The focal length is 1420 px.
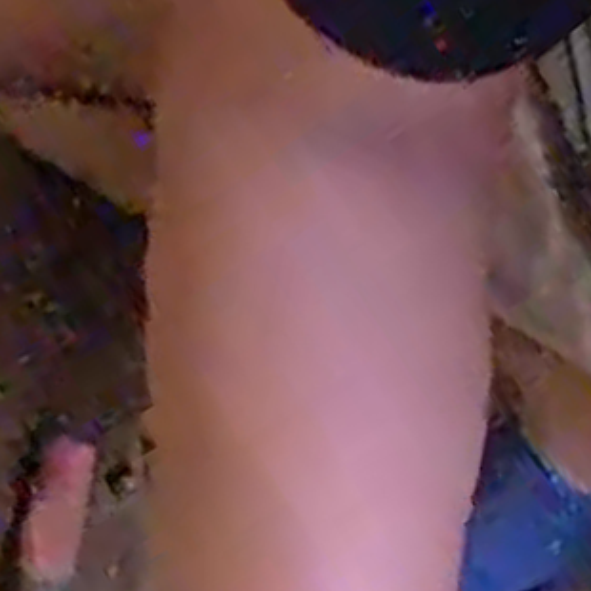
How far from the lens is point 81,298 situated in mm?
715

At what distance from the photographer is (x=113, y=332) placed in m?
0.717

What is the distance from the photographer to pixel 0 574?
2.362 ft

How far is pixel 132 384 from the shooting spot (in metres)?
0.726

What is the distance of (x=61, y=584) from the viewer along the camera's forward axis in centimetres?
72.3

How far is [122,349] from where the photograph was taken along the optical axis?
2.348 feet

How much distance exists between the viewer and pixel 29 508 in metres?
0.719

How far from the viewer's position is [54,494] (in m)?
0.720
